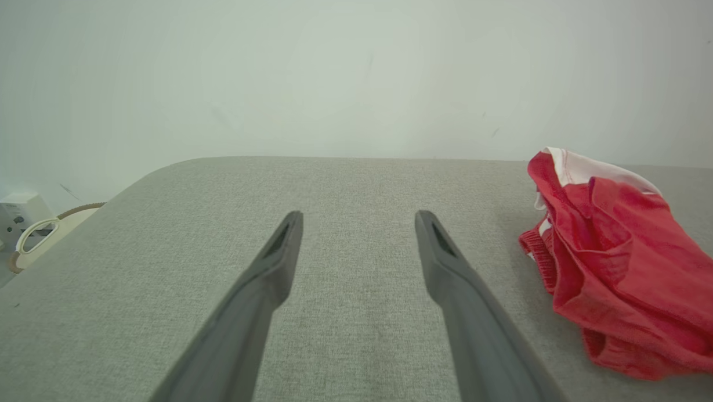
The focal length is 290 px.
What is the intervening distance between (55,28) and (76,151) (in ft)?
0.794

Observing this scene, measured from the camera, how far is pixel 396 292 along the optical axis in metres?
0.209

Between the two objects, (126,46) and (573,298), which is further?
(126,46)

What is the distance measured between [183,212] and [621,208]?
39.6 centimetres

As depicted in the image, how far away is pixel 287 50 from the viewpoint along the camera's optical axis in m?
0.481

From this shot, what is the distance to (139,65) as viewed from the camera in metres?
0.493

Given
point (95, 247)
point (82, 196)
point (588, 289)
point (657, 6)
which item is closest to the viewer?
point (588, 289)

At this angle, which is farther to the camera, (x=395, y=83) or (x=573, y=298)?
(x=395, y=83)

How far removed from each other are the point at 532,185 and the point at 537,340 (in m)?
0.217

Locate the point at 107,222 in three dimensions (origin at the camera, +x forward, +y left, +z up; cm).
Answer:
(29.6, 27.1, -2.4)

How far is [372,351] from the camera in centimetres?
17.6

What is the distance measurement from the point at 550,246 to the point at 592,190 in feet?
0.154

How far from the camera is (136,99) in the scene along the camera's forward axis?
52.2 cm

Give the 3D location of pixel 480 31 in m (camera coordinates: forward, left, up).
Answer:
(0.461, -0.206, 0.284)

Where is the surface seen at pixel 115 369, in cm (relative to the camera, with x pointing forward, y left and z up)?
(16.5, 14.6, -10.2)

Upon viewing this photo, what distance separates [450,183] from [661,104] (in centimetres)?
52.5

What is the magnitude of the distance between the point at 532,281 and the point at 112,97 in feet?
2.395

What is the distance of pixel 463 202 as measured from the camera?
30.3cm

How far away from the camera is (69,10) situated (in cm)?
44.8

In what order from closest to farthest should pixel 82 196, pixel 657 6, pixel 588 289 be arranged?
pixel 588 289 < pixel 657 6 < pixel 82 196

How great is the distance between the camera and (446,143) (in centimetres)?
55.8

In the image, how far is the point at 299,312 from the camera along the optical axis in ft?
0.645
